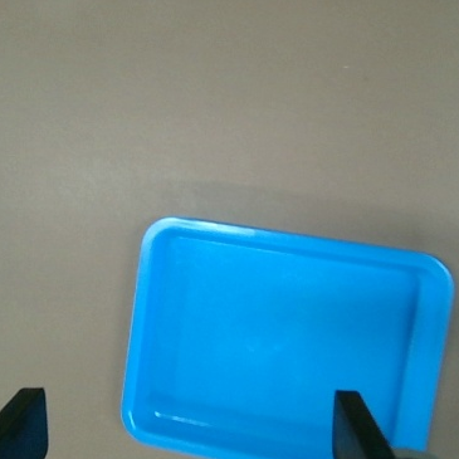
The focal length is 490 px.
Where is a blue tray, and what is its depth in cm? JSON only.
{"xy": [257, 322], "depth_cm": 56.0}
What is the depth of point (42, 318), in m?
0.60
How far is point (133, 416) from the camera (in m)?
0.56
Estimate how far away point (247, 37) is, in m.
0.55
